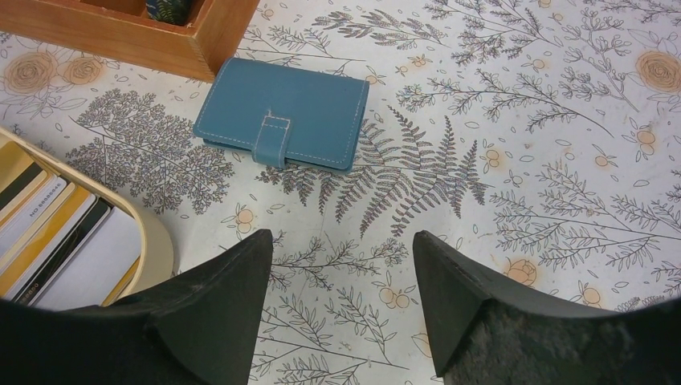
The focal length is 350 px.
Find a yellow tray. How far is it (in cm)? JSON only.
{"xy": [154, 268], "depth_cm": 19.5}
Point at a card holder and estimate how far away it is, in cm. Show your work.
Position in the image: (282, 112)
Edge pixels: (205, 103), (359, 130)
Size in the image = sqrt((359 - 205)**2 + (130 - 103)**2) = 156 px
Actual size ~ 10.4 cm
Distance from the camera = focal length * actual size / size in the image = 350 * 10.4 / 156 = 23.3 cm
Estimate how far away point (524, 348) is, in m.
0.058
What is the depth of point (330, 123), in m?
0.227
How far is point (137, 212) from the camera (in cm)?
19.7
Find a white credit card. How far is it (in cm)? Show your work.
Position in the image: (81, 286)
Edge pixels: (75, 255), (113, 288)
Size in the image = sqrt((113 - 75)**2 + (288 - 255)**2) = 50 px
Actual size ~ 3.1 cm
Distance from the camera = focal length * actual size / size in the image = 350 * 3.1 / 50 = 21.7 cm
